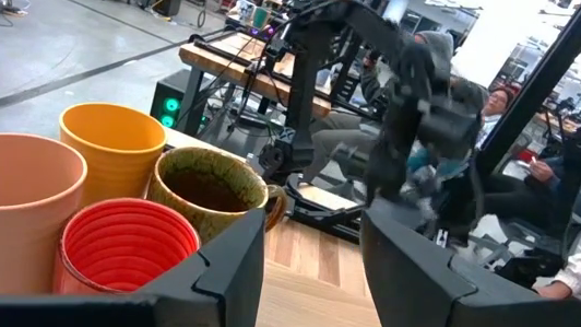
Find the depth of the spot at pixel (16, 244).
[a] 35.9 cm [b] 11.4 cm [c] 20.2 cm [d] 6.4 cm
[c]
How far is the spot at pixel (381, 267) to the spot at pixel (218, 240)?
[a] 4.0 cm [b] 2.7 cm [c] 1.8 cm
[a]
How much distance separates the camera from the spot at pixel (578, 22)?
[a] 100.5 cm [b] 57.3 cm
[b]
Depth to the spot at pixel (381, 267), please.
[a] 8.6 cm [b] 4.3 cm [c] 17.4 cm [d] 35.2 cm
[a]
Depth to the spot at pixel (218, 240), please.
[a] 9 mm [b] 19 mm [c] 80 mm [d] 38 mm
[c]
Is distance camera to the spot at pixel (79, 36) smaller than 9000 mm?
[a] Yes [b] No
[a]
